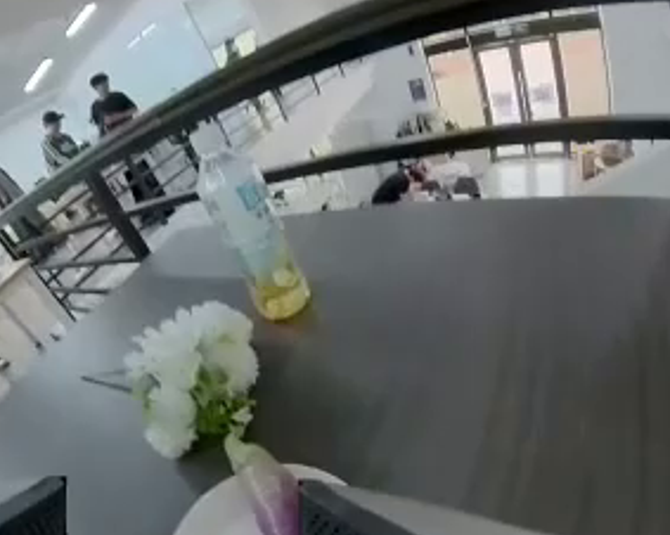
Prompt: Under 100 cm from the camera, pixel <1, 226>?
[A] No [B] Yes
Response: [A]

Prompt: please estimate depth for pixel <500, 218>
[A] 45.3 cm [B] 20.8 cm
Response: [A]

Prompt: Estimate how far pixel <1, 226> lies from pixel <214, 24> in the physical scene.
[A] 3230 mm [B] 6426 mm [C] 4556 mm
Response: [C]

